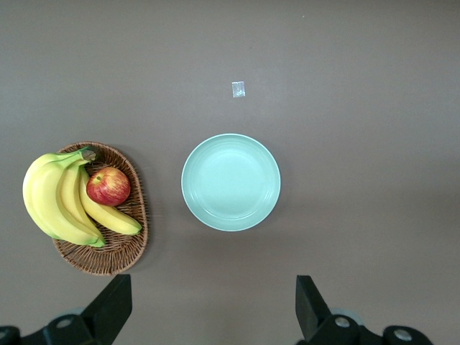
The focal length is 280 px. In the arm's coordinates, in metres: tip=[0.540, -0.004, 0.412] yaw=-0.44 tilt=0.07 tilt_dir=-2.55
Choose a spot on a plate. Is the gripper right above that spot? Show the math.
Plate: pixel (231, 172)
Going straight down, the gripper lands at: (235, 175)
Offset right in the image: about -0.008 m
Offset up in the image: about 0.006 m
Image right, in the arm's axes = (cos(yaw), sin(yaw)) = (cos(-0.44), sin(-0.44)) = (0.905, -0.426)
Image up, in the arm's axes = (-sin(yaw), cos(yaw)) = (0.426, 0.905)
Move = offset right * image right + offset up * image up = -0.008 * (0.905, -0.426) + 0.006 * (0.426, 0.905) = (-0.005, 0.009) m
New position = tip + move = (0.540, -0.004) + (-0.005, 0.009) = (0.535, 0.005) m
Distance to move = sqrt((-0.005)^2 + 0.009^2) = 0.010 m
Lined up (within 0.02 m)? 0.010 < 0.02, so yes
